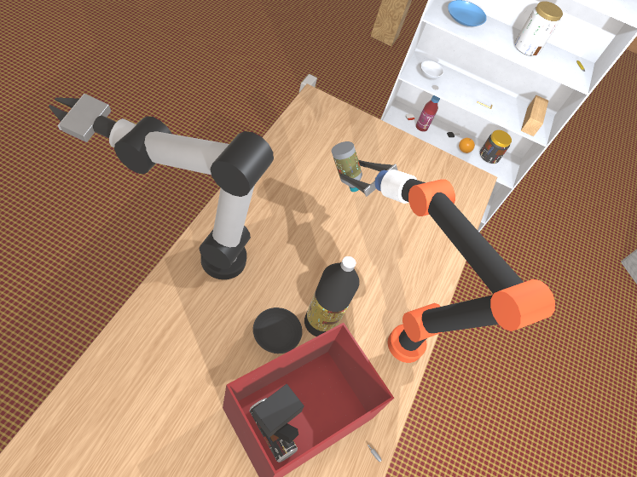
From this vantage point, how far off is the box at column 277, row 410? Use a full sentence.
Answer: From where the picture was taken, the box at column 277, row 410 is about 1.1 m away.
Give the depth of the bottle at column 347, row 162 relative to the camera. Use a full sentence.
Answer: The bottle at column 347, row 162 is at a depth of 1.4 m.
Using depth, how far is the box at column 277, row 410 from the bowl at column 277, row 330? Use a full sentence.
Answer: As the crow flies, the box at column 277, row 410 to the bowl at column 277, row 330 is 0.3 m.
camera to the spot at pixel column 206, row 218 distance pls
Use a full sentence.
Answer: Measured from the camera, the spot at pixel column 206, row 218 is 1.5 m away.
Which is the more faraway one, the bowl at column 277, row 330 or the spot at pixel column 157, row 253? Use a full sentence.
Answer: For the bowl at column 277, row 330 versus the spot at pixel column 157, row 253, the deeper object is the spot at pixel column 157, row 253.
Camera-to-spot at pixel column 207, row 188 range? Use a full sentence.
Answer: The distance between the camera and the spot at pixel column 207, row 188 comes out to 2.3 m.
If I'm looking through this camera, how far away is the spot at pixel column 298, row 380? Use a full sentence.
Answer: Seen from the camera, the spot at pixel column 298, row 380 lies at a depth of 1.3 m.
